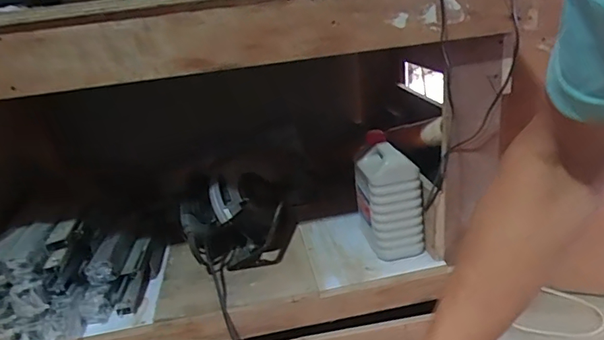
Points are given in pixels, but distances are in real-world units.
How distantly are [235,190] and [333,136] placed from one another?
1.443 ft

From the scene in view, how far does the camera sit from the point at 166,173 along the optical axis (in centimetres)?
124.6

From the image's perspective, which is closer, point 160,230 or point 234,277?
point 234,277

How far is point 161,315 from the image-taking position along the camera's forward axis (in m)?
0.942

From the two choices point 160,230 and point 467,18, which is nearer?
point 467,18

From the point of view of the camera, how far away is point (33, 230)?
3.283 feet

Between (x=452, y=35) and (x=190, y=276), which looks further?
(x=190, y=276)

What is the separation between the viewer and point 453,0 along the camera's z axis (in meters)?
0.758

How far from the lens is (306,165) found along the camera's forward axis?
52.45 inches

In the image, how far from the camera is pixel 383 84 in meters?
1.335

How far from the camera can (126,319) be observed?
94.4 cm

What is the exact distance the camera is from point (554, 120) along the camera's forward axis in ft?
1.164

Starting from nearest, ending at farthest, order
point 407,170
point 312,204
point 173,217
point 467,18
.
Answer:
1. point 467,18
2. point 407,170
3. point 173,217
4. point 312,204

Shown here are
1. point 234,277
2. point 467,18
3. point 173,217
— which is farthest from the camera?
point 173,217

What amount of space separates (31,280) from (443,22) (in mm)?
884

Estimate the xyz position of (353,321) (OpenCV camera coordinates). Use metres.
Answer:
(0.108, 0.323, 1.001)

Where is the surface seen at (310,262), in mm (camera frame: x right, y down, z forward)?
(20, 206, 1048)

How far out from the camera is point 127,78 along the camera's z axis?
0.743 meters

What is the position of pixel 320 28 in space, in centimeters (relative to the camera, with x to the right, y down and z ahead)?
(3.0, -22.8, 75.9)

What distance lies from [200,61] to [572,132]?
558mm

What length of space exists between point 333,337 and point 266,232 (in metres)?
0.266

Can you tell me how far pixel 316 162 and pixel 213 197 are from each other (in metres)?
0.419

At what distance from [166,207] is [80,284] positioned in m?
0.278
